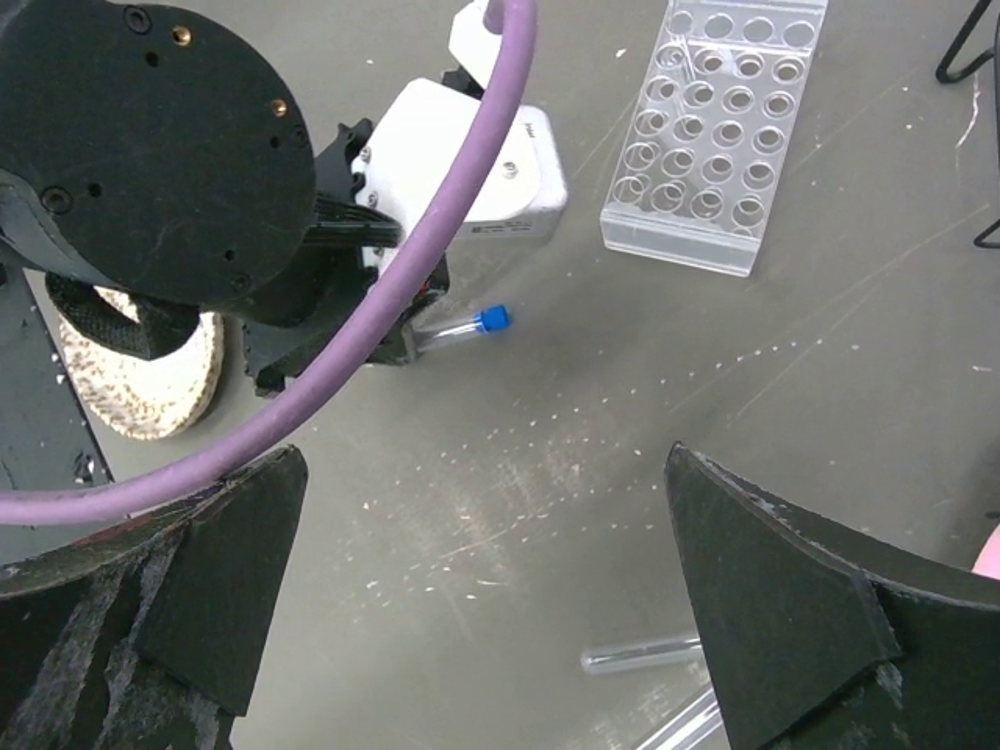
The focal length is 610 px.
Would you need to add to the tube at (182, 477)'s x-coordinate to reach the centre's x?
Yes.
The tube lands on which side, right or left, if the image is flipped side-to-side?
Right.
